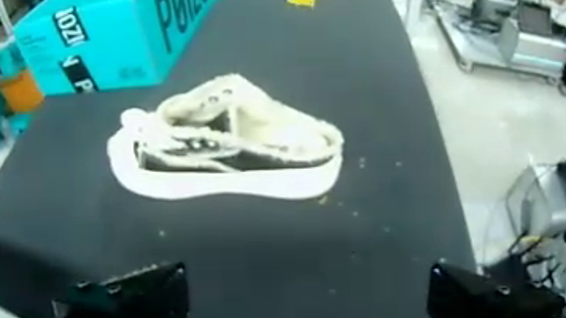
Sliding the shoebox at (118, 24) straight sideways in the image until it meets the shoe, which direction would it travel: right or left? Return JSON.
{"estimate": "right"}
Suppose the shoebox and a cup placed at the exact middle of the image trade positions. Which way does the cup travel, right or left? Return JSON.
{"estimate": "left"}
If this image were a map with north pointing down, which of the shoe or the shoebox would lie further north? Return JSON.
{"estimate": "the shoe"}
